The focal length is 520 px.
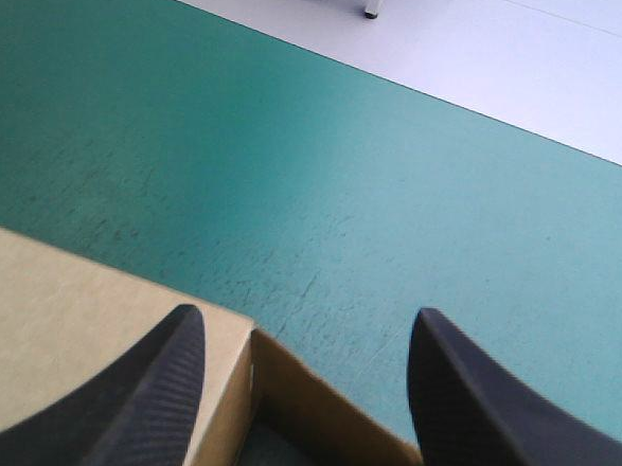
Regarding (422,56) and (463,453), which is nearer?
(463,453)

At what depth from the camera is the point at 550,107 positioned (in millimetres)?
1634

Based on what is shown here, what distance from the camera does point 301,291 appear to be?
1.557 ft

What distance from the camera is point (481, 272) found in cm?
50.7

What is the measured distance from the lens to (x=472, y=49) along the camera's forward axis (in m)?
1.75

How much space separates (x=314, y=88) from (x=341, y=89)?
0.110ft

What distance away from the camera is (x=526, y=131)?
0.62 metres

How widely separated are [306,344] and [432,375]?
35.3 centimetres

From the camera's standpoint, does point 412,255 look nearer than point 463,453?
No

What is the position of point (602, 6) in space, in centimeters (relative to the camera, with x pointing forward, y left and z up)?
(196.5, -109.6, 85.3)

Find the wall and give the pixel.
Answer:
(71, 315)

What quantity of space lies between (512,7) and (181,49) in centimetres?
166.5

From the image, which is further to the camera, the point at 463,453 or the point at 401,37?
the point at 401,37

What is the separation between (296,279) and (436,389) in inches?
14.93

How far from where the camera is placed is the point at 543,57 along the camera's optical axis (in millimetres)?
1762

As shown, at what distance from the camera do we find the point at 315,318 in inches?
18.22

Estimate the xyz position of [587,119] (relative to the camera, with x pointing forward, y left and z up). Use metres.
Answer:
(1.622, -0.849, 0.351)

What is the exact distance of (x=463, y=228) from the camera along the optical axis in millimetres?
533
